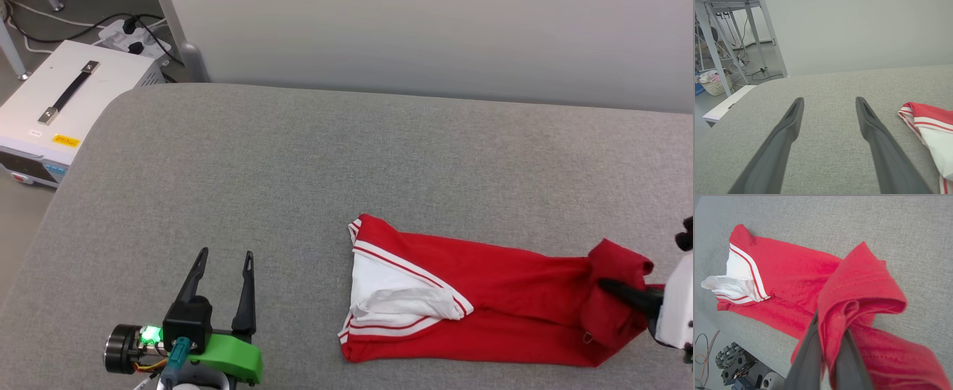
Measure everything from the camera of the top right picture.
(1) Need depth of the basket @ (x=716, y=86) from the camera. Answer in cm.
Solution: 118.7 cm
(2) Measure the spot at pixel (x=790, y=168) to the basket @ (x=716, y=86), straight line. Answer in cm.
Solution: 137.6 cm
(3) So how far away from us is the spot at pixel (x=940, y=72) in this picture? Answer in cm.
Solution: 37.2 cm
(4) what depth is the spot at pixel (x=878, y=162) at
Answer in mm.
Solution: 68 mm
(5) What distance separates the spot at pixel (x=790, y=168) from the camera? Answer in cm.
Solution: 20.9 cm
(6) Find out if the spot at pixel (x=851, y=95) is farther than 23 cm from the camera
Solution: yes
